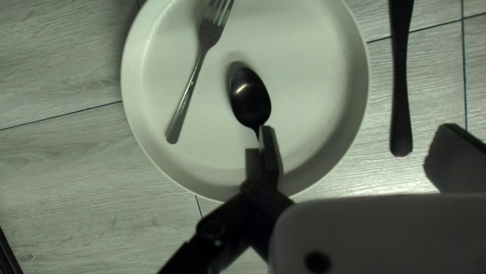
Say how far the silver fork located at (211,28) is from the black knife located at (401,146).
235mm or so.
